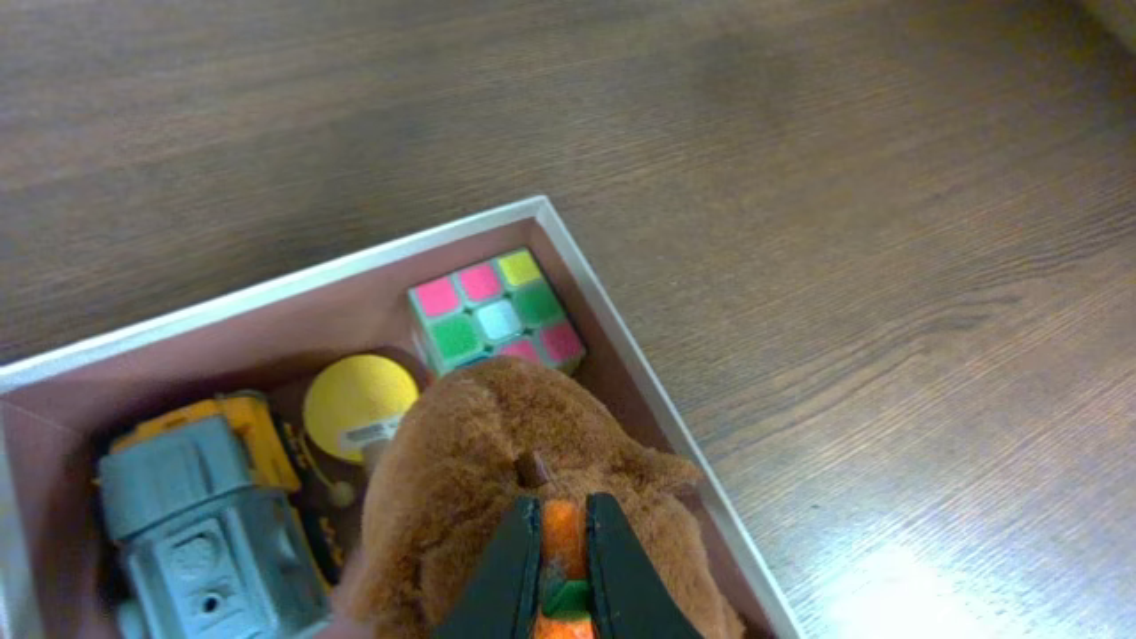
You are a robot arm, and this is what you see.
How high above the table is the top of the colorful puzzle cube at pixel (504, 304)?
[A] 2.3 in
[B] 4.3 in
A
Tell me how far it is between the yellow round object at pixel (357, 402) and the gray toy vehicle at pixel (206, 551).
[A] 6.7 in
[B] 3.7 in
B
